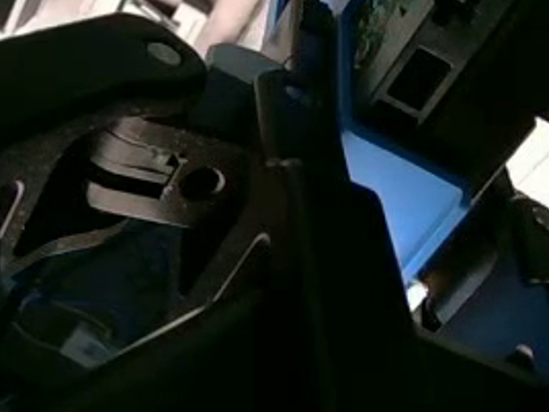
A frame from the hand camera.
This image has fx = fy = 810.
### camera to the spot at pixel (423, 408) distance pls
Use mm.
77 mm

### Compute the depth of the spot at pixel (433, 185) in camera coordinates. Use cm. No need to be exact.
13 cm

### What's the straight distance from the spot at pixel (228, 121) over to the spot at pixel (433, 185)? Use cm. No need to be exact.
4 cm

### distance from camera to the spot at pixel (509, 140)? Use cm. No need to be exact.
13 cm

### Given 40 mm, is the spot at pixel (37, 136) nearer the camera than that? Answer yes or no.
no

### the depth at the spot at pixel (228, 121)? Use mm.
115 mm

